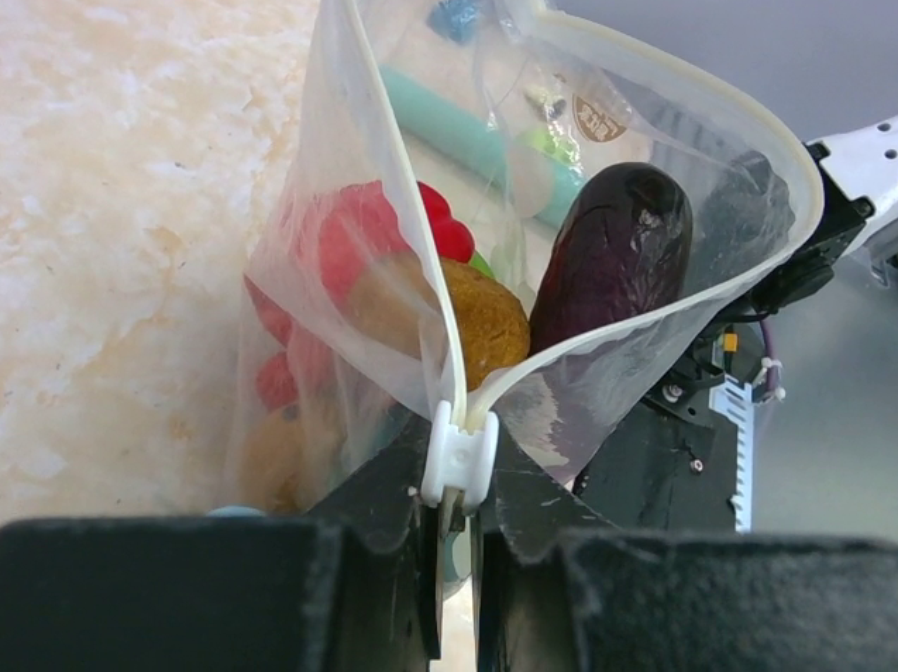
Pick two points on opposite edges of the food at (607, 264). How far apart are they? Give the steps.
Real size ≈ 4.3 cm
Endpoints: (553, 247), (682, 289)
Size in pixels = √((682 - 553)² + (289 - 247)²) = 136 px
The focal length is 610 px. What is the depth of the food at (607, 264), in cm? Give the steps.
Depth = focal length × real size / size in pixels = 610 × 4.3 / 136 = 19.3 cm
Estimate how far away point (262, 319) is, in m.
0.329
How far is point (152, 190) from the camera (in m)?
0.351
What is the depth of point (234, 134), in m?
0.398
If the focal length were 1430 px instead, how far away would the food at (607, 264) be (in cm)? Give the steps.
Depth = focal length × real size / size in pixels = 1430 × 4.3 / 136 = 45.2 cm
